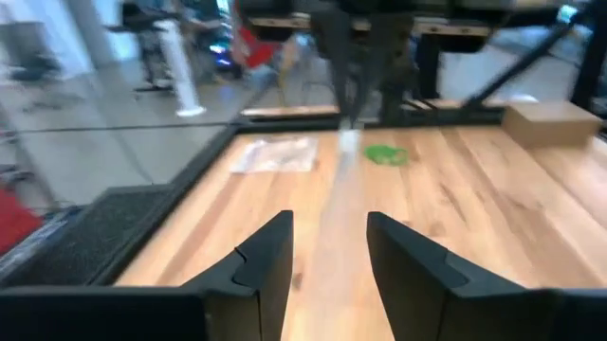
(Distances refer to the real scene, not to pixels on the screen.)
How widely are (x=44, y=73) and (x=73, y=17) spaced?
956mm

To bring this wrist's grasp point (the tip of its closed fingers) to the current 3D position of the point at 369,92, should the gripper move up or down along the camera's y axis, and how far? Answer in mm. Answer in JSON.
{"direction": "up", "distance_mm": 74}

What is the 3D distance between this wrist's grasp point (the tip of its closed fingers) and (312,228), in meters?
0.316

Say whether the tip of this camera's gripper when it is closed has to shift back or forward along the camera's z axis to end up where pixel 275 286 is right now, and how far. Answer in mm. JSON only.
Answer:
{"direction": "back", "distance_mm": 37}

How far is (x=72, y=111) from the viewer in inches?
155.88

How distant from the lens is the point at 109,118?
138.34 inches

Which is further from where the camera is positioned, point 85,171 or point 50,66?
point 50,66

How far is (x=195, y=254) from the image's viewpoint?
0.399 metres

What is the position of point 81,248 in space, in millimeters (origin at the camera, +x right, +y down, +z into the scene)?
(-491, 164, 663)

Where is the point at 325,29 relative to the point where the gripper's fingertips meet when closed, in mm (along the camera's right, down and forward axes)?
(3, -115, 94)

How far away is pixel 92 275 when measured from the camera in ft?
1.180

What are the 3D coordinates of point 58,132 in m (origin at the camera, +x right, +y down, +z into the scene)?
(-2.694, -0.452, 3.306)

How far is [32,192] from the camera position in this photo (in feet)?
6.679

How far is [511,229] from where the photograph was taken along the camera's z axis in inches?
14.92

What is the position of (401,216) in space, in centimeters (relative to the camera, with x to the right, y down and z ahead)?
(13.2, 5.9, 42.4)

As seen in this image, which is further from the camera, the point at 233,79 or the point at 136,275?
the point at 233,79

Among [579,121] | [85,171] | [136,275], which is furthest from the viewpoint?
[85,171]

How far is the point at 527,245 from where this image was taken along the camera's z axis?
1.161 ft

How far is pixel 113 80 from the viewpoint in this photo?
5120 mm

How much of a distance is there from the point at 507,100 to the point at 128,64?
5.972 metres

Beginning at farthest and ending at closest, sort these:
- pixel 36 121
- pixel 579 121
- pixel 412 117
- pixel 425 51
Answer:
1. pixel 36 121
2. pixel 425 51
3. pixel 412 117
4. pixel 579 121

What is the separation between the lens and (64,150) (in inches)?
110.51

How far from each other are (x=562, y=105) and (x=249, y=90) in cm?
370.7

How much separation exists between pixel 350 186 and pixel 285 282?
0.421 metres

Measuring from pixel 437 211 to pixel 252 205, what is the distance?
0.272 m

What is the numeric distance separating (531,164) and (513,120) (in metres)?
0.125
